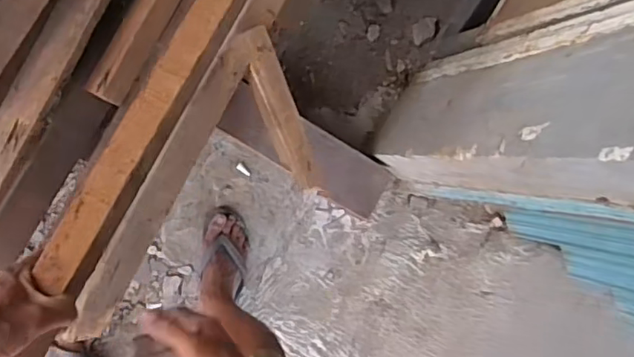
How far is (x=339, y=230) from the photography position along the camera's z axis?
4.264ft

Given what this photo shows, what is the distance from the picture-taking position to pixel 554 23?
36.74 inches

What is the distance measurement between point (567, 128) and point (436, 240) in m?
0.672

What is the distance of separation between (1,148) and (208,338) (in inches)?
16.67

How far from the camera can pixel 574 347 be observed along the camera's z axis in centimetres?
146.4

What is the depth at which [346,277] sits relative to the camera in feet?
4.328

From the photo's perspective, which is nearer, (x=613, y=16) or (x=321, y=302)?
(x=613, y=16)

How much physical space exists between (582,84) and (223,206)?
2.424 feet

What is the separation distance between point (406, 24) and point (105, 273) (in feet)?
2.929

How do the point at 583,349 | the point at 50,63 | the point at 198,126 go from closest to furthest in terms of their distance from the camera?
the point at 50,63
the point at 198,126
the point at 583,349

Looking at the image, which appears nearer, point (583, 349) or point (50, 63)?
point (50, 63)

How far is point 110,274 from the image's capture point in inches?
33.62

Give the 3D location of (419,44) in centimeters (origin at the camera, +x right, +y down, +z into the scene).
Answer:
(22.8, -31.4, 135.6)

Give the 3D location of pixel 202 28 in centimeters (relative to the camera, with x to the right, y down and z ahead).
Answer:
(-13.0, -16.7, 61.5)

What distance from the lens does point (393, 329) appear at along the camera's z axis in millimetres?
1356

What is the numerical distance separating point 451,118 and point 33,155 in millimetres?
698

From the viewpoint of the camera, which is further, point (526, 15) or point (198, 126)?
point (526, 15)

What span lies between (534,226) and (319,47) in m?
0.623

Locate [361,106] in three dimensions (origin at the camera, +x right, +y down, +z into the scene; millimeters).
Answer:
(91, -165, 1307)

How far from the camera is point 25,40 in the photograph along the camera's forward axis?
0.743 m

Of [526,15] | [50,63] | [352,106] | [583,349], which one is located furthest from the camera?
[583,349]

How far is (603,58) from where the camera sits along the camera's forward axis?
0.762m

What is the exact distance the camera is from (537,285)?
1.416m
